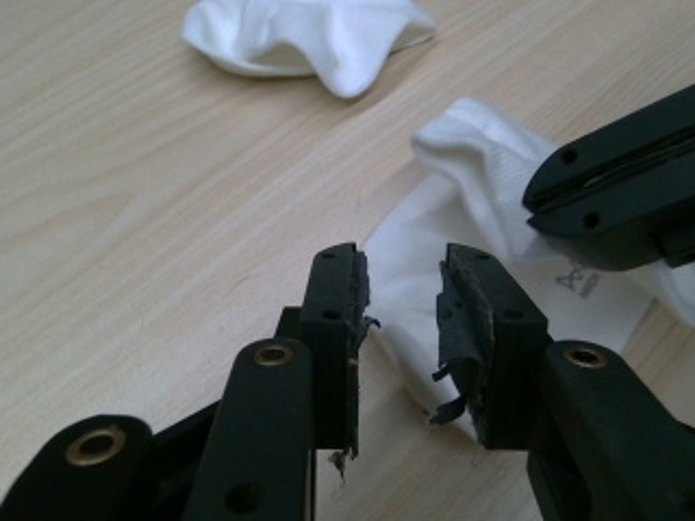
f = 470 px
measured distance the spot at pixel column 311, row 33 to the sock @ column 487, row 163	10.1 cm.
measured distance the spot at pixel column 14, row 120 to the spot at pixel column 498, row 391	22.3 cm.
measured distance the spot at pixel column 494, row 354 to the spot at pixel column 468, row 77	16.3 cm.
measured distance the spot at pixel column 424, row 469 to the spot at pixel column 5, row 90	23.4 cm.
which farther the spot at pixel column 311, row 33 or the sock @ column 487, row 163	The spot at pixel column 311, row 33.
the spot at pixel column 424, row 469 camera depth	12.2 cm.
